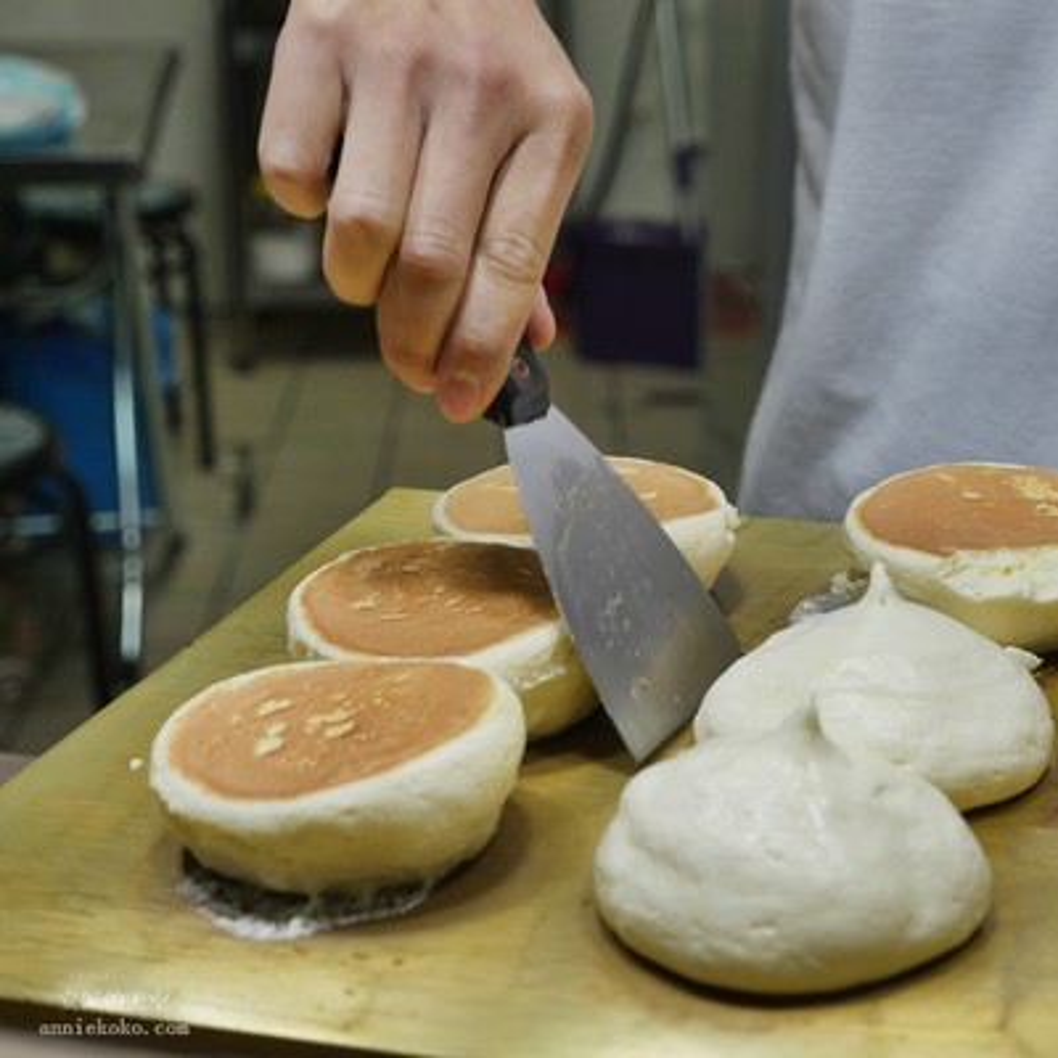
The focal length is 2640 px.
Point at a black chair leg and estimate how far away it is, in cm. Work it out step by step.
Pixel: (197, 345)
Edges: (183, 231), (207, 469)
Size in pixels = √((207 - 183)² + (469 - 231)²) = 239 px
Actual size ≈ 36.0 cm
Distance from the camera = focal length · actual size / size in pixels = 2640 · 36.0 / 239 = 397.7 cm
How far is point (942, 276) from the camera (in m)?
1.712
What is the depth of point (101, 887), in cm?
125.4
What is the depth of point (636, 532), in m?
1.447
